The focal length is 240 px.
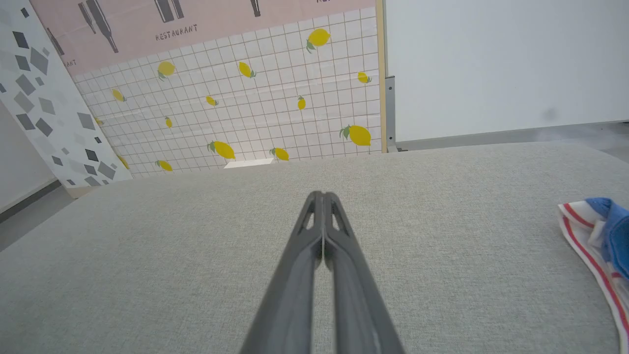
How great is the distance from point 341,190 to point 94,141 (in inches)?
53.83

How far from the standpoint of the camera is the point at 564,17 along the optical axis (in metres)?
0.801

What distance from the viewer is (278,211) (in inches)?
13.21

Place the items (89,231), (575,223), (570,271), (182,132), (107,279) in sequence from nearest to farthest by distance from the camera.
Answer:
(570,271)
(575,223)
(107,279)
(89,231)
(182,132)

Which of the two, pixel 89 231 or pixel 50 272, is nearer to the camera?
pixel 50 272

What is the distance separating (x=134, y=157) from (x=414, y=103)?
131.6cm

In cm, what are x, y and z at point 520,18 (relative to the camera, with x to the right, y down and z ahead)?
(73.1, -55.8, 82.5)

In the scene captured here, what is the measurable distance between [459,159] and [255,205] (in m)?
0.331

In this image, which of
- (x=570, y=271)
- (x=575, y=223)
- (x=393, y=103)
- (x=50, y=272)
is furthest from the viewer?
(x=393, y=103)

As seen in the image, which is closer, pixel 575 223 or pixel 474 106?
pixel 575 223

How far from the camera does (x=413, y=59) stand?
0.945m

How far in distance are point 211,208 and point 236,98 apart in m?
0.676

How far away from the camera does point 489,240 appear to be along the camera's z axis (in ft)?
0.780

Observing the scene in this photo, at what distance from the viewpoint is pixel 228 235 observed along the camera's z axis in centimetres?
31.0

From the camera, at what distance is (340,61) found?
0.819 meters

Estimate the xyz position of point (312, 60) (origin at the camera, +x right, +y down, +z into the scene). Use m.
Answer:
(-0.007, -0.393, 0.830)

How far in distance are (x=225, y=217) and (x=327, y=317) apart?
206mm

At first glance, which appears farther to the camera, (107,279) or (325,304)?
(107,279)

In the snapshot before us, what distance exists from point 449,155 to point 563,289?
25.4 cm

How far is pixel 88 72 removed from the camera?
955mm

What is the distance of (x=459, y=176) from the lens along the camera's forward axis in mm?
340

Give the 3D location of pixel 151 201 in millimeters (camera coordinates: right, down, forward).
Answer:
(-291, 46, 429)

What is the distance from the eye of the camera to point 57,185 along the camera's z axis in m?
1.661
